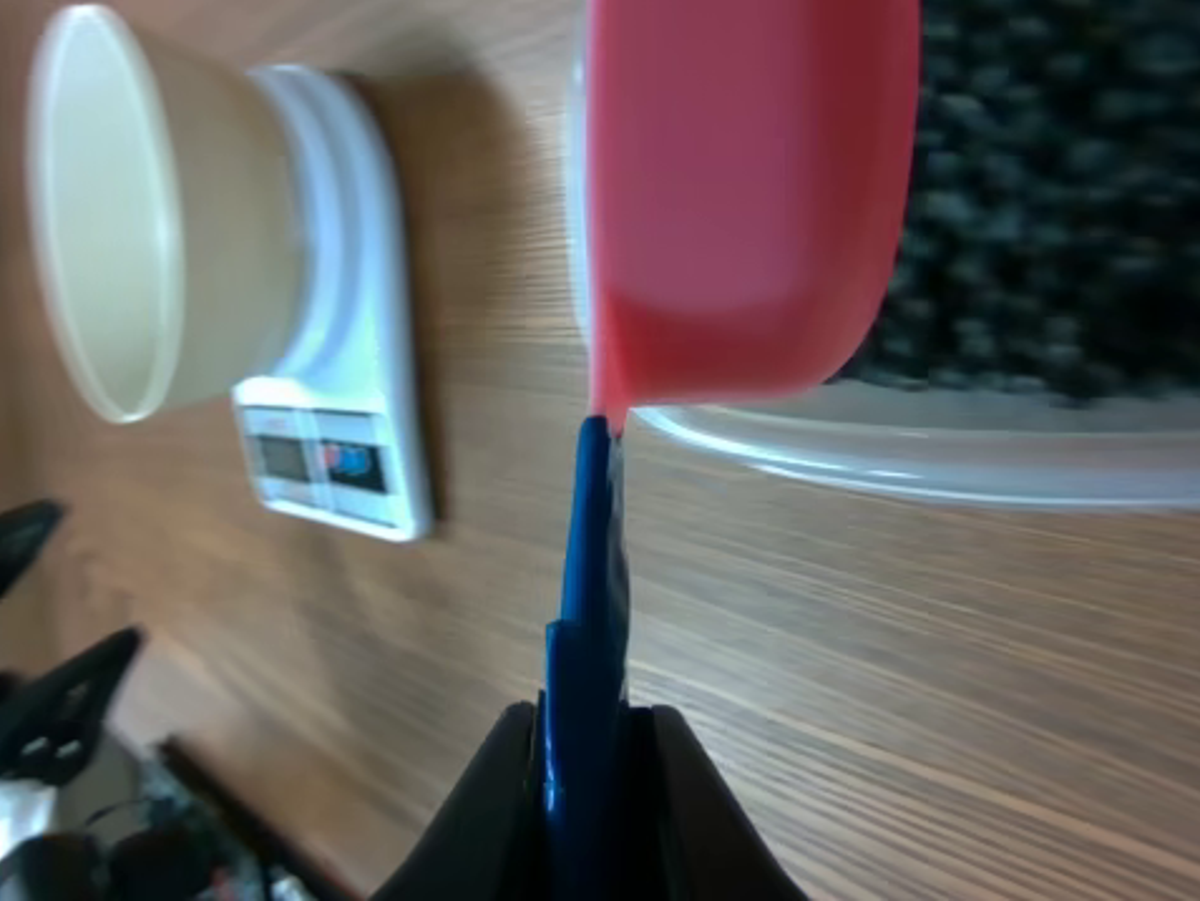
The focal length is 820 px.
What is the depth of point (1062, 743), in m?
0.206
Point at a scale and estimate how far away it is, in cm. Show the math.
Position in the image: (330, 426)
Opposite edges: (292, 67), (339, 525)
Size in pixels = √((339 − 292)² + (525 − 67)²) = 460 px
Real size ≈ 21.4 cm
Depth = focal length × real size ÷ size in pixels = 820 × 21.4 ÷ 460 = 38.1 cm
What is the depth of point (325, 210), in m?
0.337
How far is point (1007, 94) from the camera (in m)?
0.161
